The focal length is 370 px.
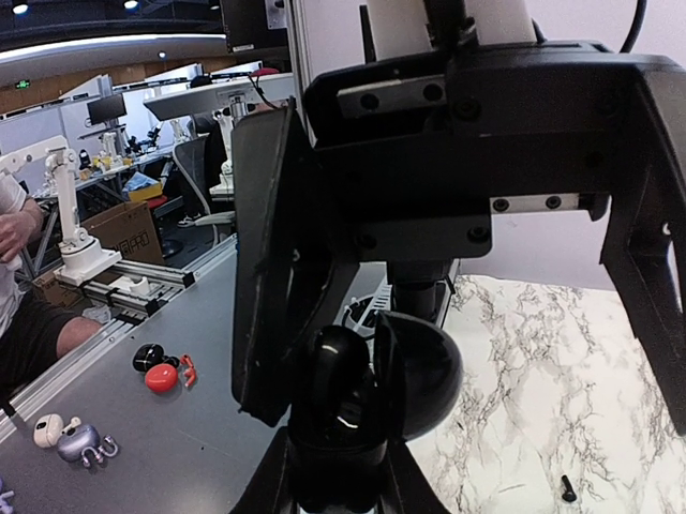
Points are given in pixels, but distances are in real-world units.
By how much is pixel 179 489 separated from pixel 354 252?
0.35 m

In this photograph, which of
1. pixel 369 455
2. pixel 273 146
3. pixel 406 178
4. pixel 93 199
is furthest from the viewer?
pixel 93 199

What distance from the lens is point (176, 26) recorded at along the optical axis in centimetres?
398.7

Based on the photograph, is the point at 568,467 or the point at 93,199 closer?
the point at 568,467

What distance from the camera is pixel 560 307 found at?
0.52 meters

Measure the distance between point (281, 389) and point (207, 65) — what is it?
17.399ft

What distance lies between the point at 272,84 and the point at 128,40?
176.55 inches

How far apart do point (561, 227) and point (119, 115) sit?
11.033ft

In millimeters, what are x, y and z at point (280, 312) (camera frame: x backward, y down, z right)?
(-82, 13, -12)

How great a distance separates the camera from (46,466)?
0.32 meters

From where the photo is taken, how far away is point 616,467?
0.26 m

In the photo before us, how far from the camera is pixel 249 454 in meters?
0.36

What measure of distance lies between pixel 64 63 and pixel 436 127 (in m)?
5.10

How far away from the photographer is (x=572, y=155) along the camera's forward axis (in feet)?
0.31

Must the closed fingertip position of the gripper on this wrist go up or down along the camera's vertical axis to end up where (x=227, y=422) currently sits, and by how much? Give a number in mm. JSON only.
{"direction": "down", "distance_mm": 151}

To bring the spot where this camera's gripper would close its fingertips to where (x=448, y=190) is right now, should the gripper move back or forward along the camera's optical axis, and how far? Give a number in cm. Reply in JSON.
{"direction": "forward", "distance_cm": 2.1}

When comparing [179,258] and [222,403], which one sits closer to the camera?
[222,403]

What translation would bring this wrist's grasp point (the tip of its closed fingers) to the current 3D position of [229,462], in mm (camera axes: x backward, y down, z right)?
(-257, 175, -114)

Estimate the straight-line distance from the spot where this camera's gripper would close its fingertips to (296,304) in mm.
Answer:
41

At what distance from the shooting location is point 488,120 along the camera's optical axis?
0.09 metres

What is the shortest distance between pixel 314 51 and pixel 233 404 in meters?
0.63

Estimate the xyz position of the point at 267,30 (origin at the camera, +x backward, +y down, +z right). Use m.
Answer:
(-0.754, -0.529, -0.156)

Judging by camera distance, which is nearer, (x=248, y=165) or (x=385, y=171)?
(x=248, y=165)

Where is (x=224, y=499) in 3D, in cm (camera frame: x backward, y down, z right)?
(-30.7, 24.8, -11.0)

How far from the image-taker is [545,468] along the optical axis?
0.952ft

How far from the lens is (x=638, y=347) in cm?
40.5

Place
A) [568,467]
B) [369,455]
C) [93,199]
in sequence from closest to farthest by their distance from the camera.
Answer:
1. [369,455]
2. [568,467]
3. [93,199]
